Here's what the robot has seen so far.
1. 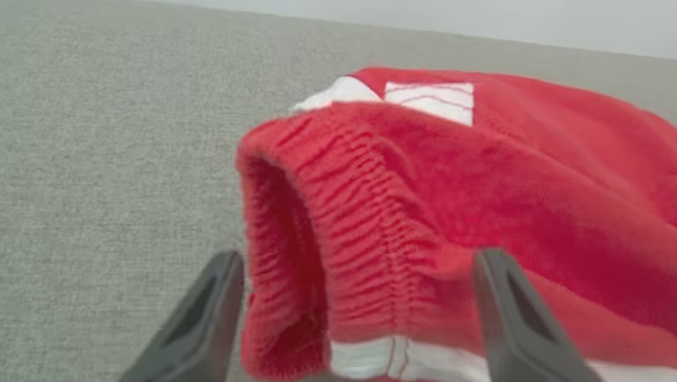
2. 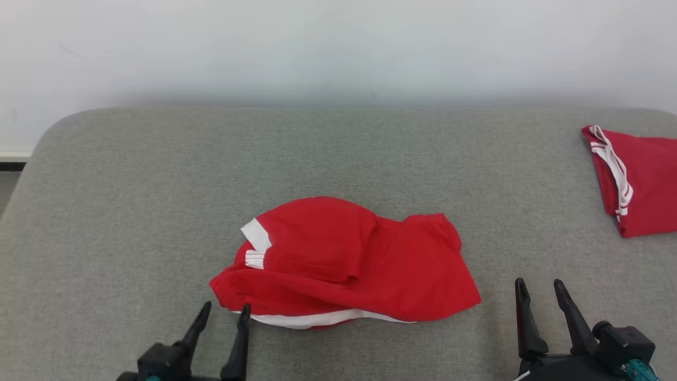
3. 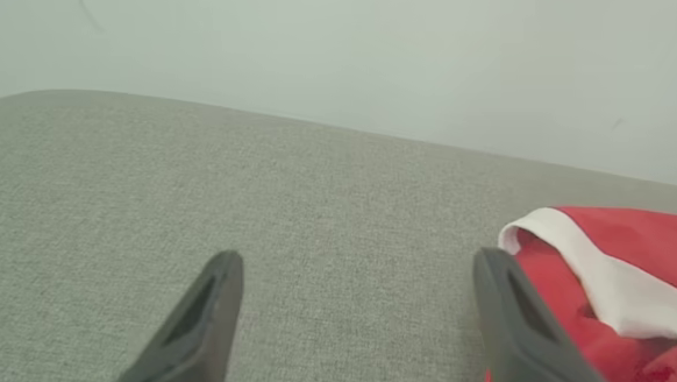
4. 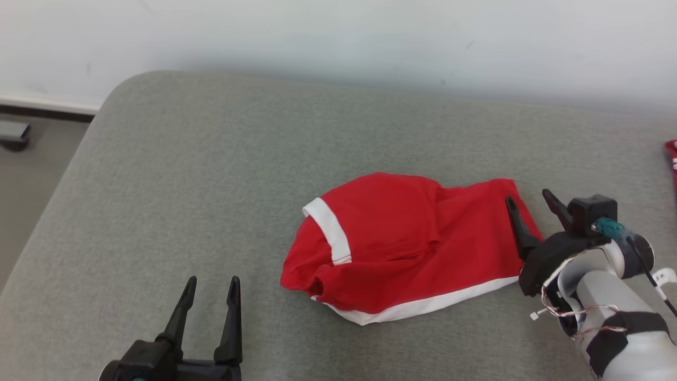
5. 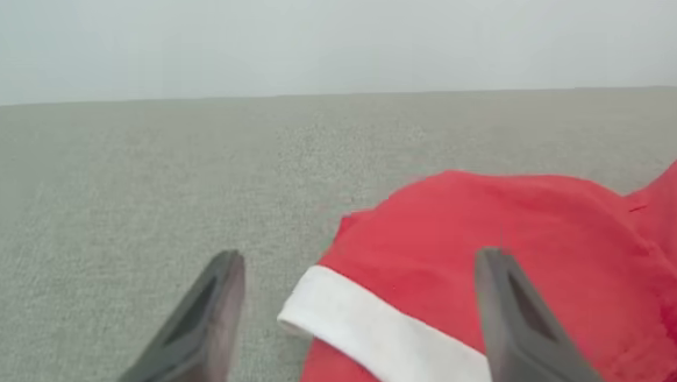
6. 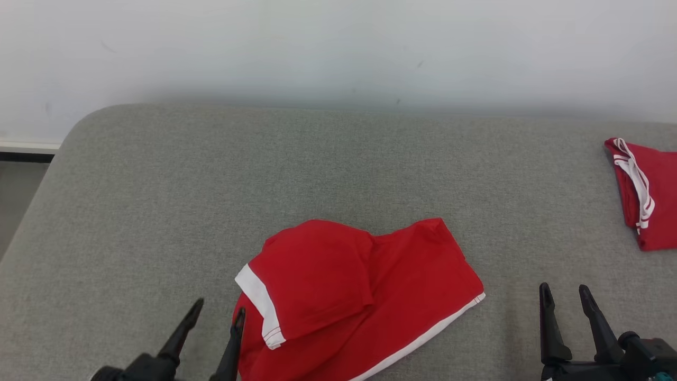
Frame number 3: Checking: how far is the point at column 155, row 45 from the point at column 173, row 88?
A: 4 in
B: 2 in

B: 2 in

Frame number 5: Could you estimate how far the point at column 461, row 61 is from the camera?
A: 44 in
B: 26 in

B: 26 in

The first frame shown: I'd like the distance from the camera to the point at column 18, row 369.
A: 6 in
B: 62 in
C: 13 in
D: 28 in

A: 6 in

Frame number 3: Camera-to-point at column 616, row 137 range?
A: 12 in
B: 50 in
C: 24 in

C: 24 in

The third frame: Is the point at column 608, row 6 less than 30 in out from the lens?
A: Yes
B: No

A: Yes

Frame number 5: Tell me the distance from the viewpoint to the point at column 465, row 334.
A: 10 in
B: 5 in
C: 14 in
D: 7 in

D: 7 in

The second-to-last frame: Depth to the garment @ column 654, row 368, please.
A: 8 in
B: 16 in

A: 8 in

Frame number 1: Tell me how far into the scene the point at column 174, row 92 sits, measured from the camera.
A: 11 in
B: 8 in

A: 11 in

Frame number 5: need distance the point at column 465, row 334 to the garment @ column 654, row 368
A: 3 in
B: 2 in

A: 3 in

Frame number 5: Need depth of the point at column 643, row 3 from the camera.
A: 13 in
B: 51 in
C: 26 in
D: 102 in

C: 26 in

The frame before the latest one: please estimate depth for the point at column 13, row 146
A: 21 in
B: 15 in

B: 15 in

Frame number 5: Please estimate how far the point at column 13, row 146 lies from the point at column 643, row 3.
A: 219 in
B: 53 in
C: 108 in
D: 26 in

D: 26 in

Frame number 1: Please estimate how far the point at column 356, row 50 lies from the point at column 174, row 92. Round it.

5 in

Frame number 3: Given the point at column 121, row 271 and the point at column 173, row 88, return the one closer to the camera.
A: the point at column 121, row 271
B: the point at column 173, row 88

A: the point at column 121, row 271

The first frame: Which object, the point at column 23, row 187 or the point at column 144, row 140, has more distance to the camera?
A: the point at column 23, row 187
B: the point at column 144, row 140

B: the point at column 144, row 140

